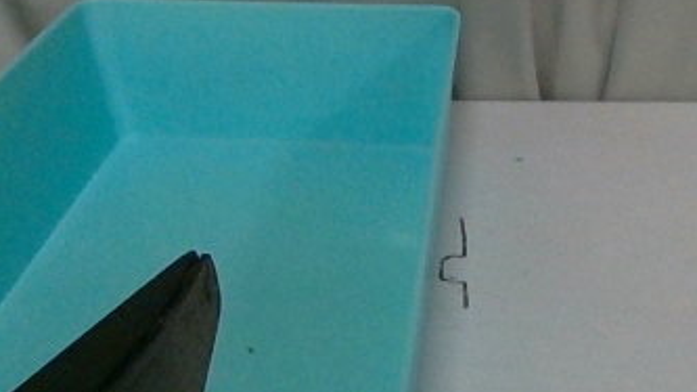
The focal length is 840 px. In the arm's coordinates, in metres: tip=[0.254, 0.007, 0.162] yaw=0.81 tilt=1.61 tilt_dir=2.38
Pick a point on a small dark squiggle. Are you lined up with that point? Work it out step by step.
Small dark squiggle: pixel (465, 292)
Spot straight below the gripper: below the picture
Offset right in the picture: about -0.003 m
Offset up in the picture: about 0.269 m
Picture right, in the arm's axes = (cos(yaw), sin(yaw)) = (cos(0.81), sin(0.81)) = (0.689, 0.724)
Picture up, in the arm's axes = (-sin(yaw), cos(yaw)) = (-0.724, 0.689)
Move = offset right * picture right + offset up * picture up = -0.003 * (0.689, 0.724) + 0.269 * (-0.724, 0.689) = (-0.197, 0.183) m
Goal = tip + move = (0.254, 0.007) + (-0.197, 0.183) = (0.057, 0.190) m
Distance to move = sqrt((-0.197)^2 + 0.183^2) = 0.269 m
Lined up (within 0.02 m)? 0.269 >= 0.02, so no
